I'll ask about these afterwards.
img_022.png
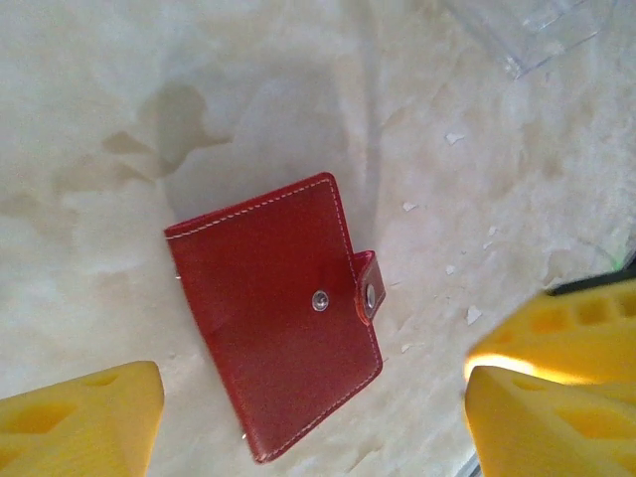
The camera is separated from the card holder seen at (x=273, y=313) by 0.158 m.
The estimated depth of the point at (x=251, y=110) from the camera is 0.158 m.
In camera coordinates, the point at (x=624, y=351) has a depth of 0.107 m.
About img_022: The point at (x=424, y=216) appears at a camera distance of 0.222 m.
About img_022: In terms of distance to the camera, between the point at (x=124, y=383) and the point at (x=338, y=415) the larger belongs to the point at (x=338, y=415).
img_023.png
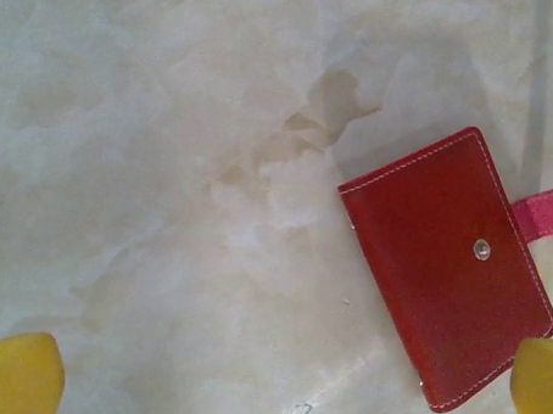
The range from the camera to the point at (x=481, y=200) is 0.213 m.
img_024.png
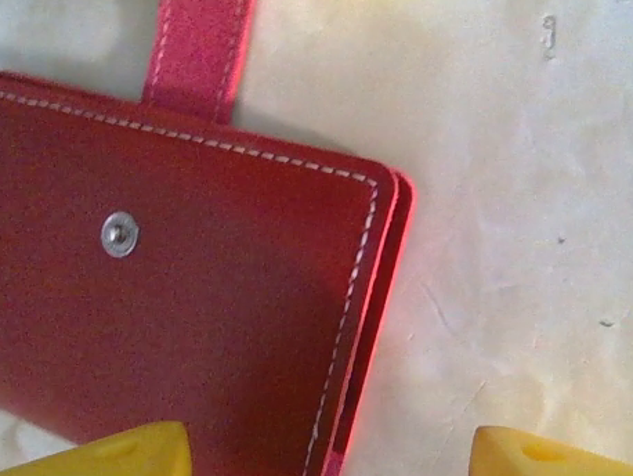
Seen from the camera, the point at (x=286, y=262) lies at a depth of 0.099 m.
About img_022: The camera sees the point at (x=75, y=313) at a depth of 0.132 m.
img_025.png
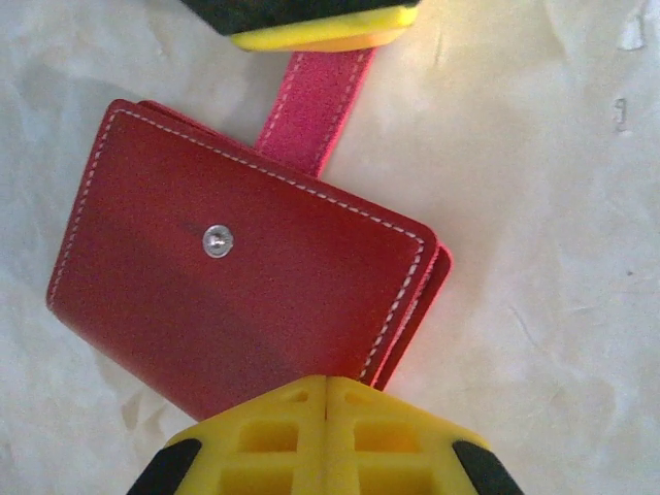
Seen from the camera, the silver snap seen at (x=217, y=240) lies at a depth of 0.108 m.
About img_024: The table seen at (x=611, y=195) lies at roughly 0.091 m from the camera.
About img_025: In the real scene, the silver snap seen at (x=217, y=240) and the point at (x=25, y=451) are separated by 0.134 m, point to point.
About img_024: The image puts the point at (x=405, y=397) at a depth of 0.107 m.
